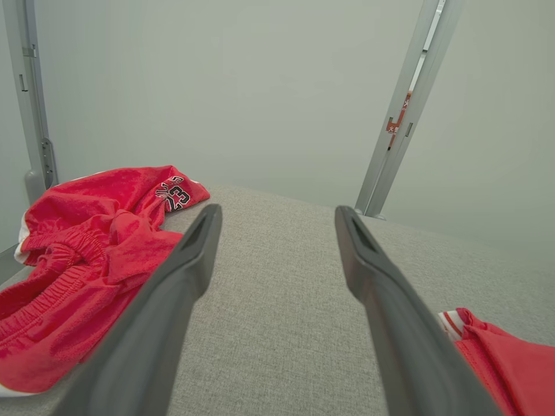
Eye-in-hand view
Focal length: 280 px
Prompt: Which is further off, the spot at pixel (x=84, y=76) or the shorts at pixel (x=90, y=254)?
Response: spot at pixel (x=84, y=76)

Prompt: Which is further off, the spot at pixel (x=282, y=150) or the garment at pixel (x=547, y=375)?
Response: spot at pixel (x=282, y=150)

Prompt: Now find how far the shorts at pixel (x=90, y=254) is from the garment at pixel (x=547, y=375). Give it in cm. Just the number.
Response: 39.2

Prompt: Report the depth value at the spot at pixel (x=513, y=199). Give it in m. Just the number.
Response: 0.731

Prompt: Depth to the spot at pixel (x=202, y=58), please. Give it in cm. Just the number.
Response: 69.8

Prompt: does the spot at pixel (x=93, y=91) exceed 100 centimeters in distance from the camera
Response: no

